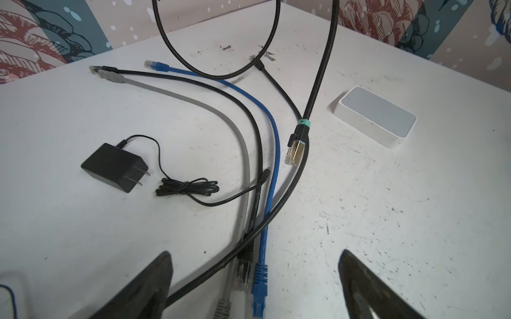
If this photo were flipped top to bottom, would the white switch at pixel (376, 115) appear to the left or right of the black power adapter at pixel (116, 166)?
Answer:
right
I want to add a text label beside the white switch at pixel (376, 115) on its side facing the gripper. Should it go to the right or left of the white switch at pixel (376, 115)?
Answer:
left
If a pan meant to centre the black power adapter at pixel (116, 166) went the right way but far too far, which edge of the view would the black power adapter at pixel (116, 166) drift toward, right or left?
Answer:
right
